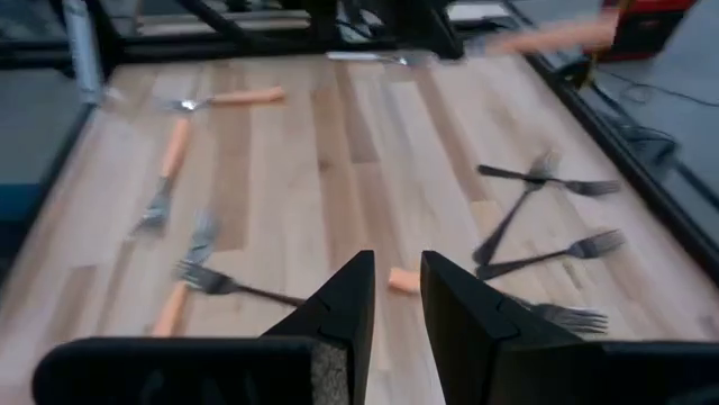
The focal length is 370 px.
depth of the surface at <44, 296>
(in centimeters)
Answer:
around 35.2 cm
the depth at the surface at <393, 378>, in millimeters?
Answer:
around 313 mm
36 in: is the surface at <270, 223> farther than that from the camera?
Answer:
no
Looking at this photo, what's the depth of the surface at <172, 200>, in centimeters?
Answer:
around 43.5 cm
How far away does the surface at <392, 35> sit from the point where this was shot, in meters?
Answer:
around 0.390 m
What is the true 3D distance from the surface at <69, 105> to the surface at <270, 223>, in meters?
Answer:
around 0.430 m
